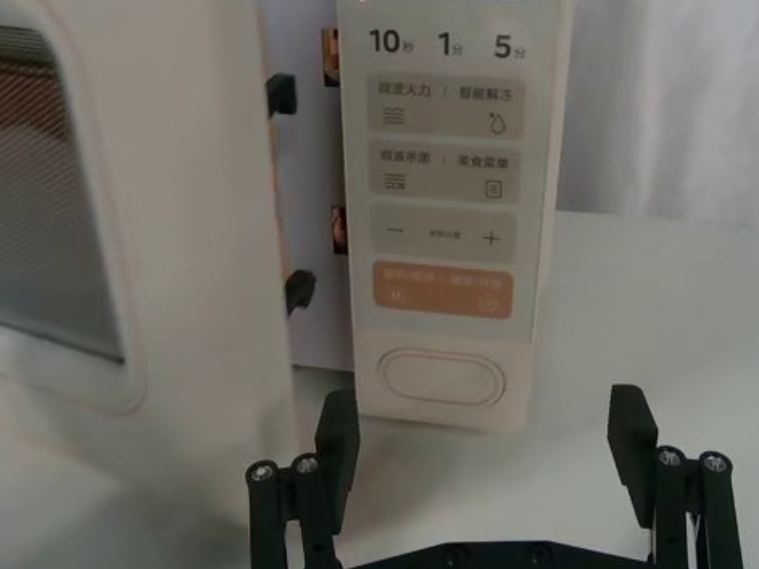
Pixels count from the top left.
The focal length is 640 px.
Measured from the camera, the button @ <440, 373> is 0.284 m away.
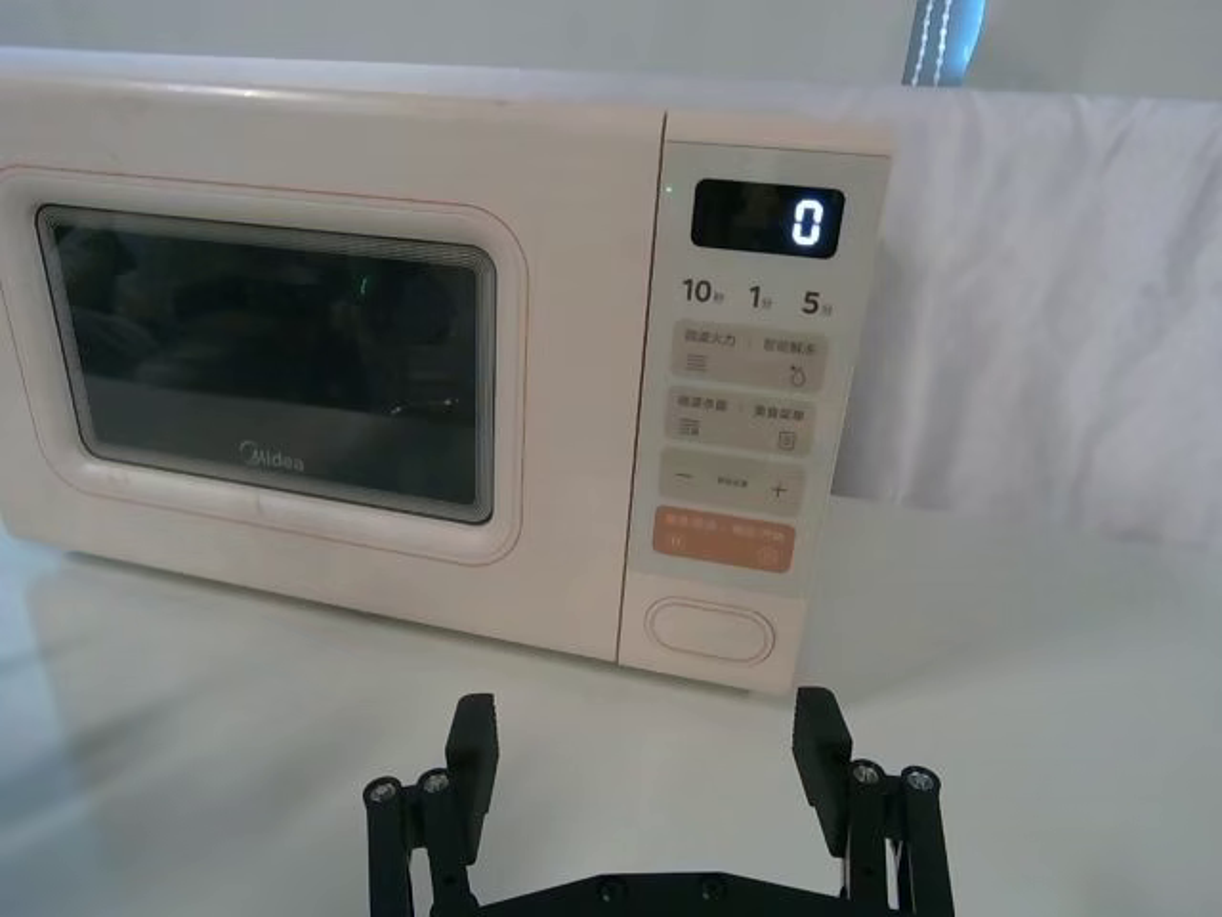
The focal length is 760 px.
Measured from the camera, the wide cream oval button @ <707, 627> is 0.336 m away.
